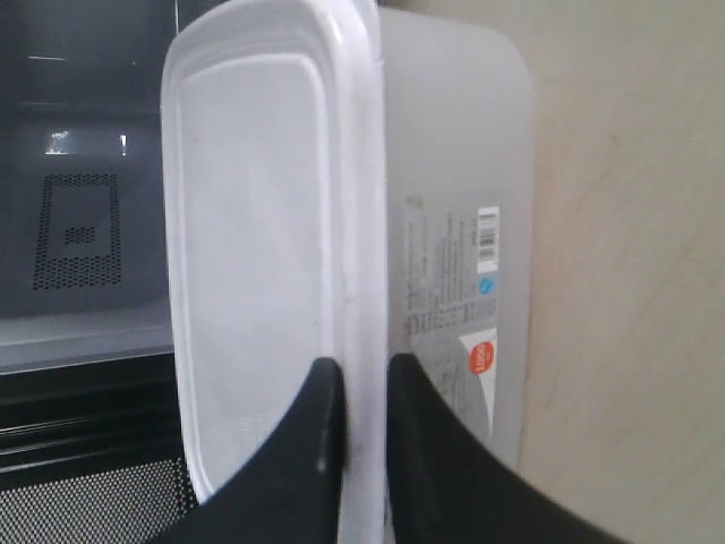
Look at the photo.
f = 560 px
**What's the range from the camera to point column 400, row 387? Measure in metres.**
Roughly 0.101 metres from the viewpoint.

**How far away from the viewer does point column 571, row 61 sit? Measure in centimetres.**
Somewhere near 14.5 centimetres.

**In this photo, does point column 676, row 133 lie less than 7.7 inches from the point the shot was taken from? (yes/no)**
Yes

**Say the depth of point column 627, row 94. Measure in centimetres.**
About 12.9 centimetres from the camera.

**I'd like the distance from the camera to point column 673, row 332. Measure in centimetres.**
Close to 12.0 centimetres.

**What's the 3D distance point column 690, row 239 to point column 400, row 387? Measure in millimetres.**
Around 68 millimetres, point to point.

